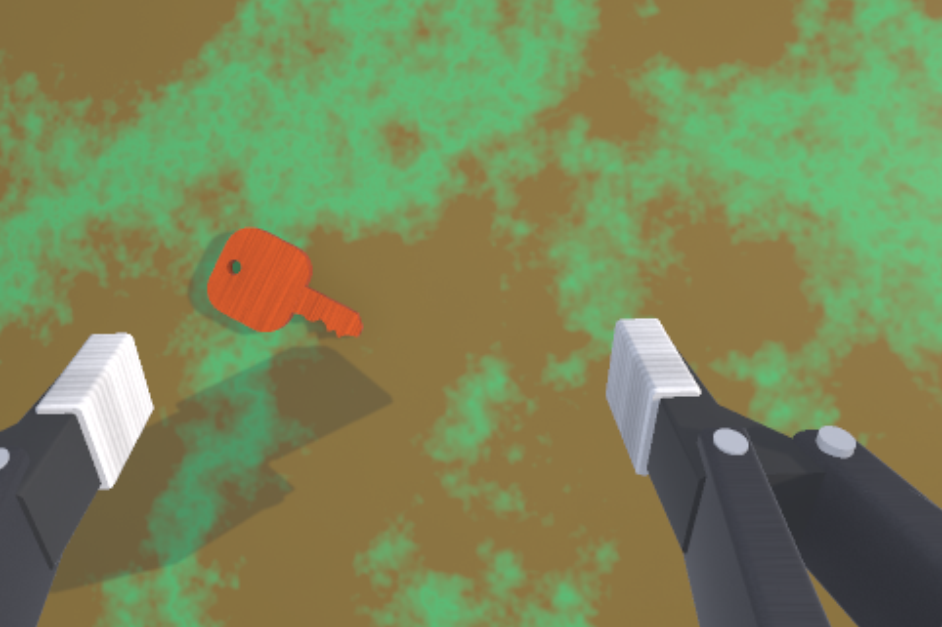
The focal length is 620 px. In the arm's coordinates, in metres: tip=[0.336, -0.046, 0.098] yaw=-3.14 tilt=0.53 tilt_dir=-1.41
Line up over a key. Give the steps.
Key: pixel (272, 286)
Spot straight below the gripper: (401, 339)
Error right in the picture ≈ -0.033 m
Error up in the picture ≈ 0.014 m
Picture right, in the arm's axes = (cos(yaw), sin(yaw)) = (cos(-3.14), sin(-3.14)) = (-1.000, -0.002)
Picture up, in the arm's axes = (-sin(yaw), cos(yaw)) = (0.002, -1.000)
Move = error right × picture right + error up × picture up = -0.033 × (-1.000, -0.002) + 0.014 × (0.002, -1.000) = (0.033, -0.014) m
Target = tip + move = (0.336, -0.046) + (0.033, -0.014) = (0.369, -0.060) m
Distance to move = √(0.033² + (-0.014)²) = 0.036 m
Already lined up (within 0.02 m)? 0.036 ≥ 0.02, so no
